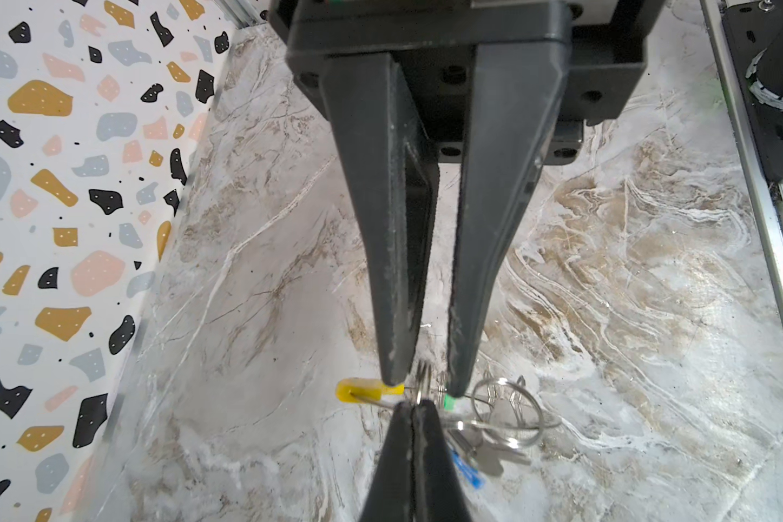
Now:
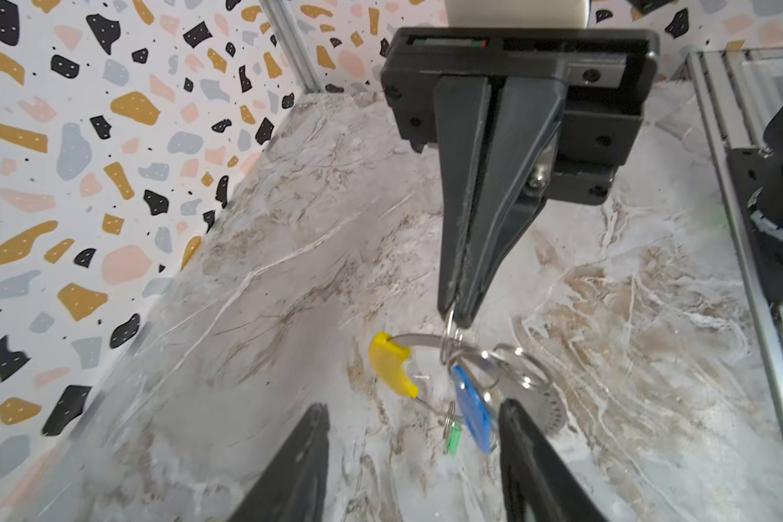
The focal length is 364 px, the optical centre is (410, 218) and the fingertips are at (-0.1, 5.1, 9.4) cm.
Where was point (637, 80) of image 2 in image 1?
[638, 10]
